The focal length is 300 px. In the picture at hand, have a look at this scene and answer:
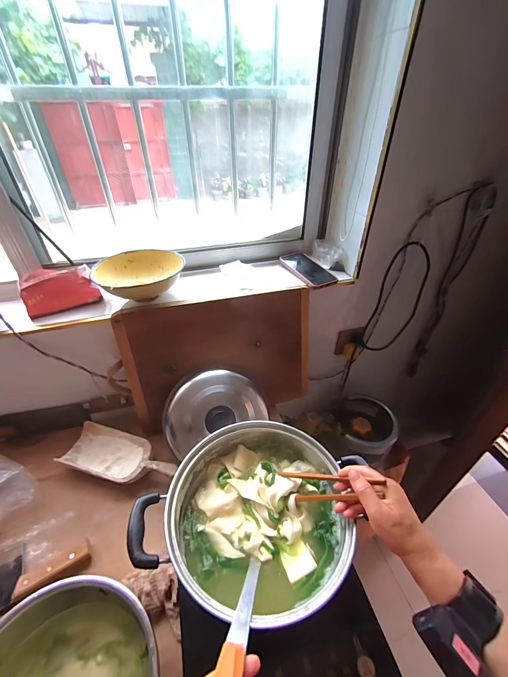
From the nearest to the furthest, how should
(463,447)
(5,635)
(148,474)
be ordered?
(5,635) → (148,474) → (463,447)

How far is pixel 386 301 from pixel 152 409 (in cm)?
66.3

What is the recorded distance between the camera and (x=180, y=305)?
624 mm

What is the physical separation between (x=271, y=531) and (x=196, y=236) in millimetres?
745

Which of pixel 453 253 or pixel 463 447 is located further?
pixel 463 447

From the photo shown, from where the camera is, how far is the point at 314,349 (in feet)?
3.228

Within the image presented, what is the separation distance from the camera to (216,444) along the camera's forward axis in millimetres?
494

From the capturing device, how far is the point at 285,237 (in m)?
0.822

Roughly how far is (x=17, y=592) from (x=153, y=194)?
858 mm

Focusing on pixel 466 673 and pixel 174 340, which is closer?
pixel 466 673

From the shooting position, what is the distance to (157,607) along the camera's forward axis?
47.1 centimetres

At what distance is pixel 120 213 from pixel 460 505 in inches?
73.20

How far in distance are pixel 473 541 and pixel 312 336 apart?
1.298 metres

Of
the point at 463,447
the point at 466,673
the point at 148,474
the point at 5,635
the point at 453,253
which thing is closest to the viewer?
the point at 466,673

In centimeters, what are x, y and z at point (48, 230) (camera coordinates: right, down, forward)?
(-52.4, -27.6, 75.6)

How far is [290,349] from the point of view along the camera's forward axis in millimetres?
737

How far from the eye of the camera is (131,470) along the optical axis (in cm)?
62.6

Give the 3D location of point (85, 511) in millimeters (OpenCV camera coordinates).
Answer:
(-336, 345, 590)

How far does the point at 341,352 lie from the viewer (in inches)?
34.86

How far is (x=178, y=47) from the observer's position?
631 mm

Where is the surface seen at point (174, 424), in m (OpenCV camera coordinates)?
(-0.166, 0.180, 0.623)

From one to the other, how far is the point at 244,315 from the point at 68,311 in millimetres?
390

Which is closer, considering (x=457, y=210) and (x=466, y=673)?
(x=466, y=673)
